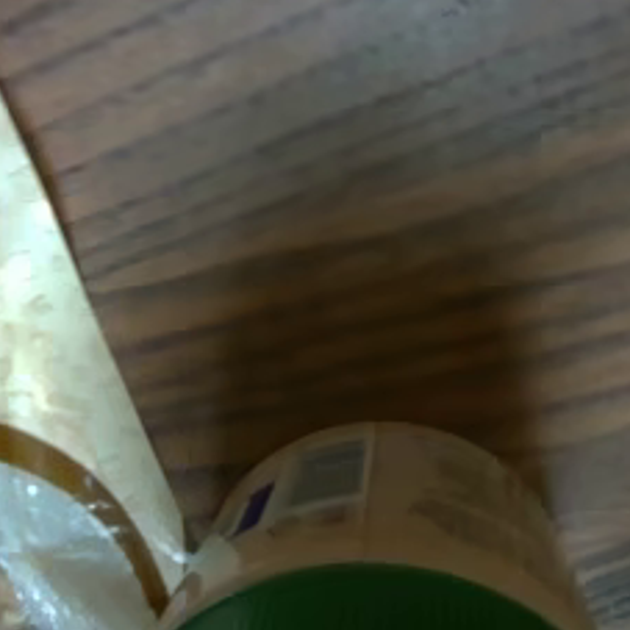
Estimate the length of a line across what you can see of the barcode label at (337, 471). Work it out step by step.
Physical span ≈ 1.1 cm
Endpoints: (291, 482), (364, 465)
Span in pixels = √((364 - 291)² + (482 - 465)²) = 75 px
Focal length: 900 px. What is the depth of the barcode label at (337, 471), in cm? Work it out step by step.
Distance = focal length × physical span / span in pixels = 900 × 1.1 / 75 = 13.2 cm
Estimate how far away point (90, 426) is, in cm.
16.3
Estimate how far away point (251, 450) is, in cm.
16.8
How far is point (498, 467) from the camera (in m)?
0.160
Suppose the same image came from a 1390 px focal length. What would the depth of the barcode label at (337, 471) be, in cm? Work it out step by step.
Distance = focal length × physical span / span in pixels = 1390 × 1.1 / 75 = 20.4 cm
